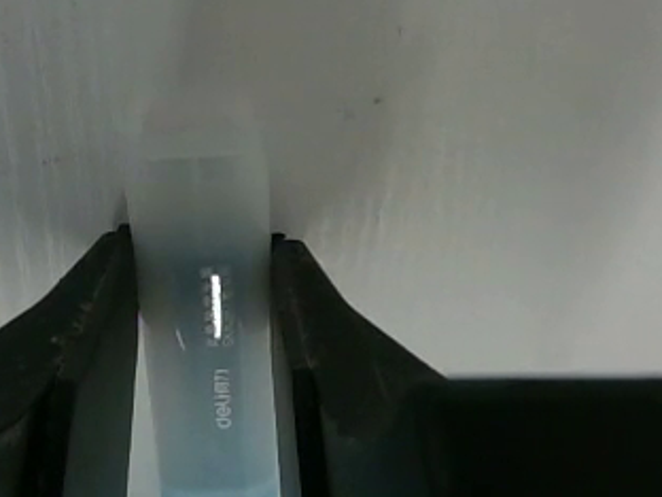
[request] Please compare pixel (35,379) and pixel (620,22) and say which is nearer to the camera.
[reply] pixel (35,379)
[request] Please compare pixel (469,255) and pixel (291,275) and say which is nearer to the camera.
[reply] pixel (291,275)
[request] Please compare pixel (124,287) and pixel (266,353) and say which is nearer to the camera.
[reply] pixel (124,287)
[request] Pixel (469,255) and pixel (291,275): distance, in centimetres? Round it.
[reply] 5
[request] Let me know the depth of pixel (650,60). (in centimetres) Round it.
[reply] 15
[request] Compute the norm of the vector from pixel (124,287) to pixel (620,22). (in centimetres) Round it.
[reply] 9
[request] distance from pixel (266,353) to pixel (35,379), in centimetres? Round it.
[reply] 8
